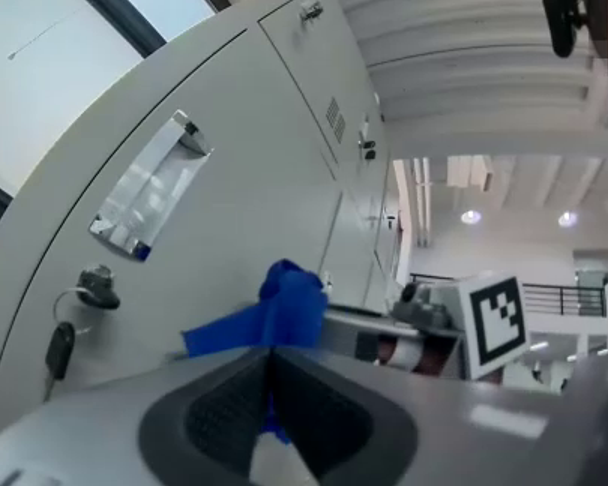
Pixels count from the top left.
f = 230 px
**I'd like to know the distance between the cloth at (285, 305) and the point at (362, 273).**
approx. 436 millimetres

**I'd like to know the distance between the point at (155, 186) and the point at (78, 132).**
approx. 60 millimetres

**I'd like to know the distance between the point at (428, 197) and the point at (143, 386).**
approx. 6506 millimetres

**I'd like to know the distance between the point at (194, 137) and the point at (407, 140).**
approx. 1973 millimetres

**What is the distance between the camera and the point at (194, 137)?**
approx. 151 millimetres

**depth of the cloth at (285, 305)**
approx. 149 millimetres

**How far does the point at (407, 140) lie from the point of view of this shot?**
approx. 1717 millimetres

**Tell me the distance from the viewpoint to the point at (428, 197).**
approx. 5554 millimetres

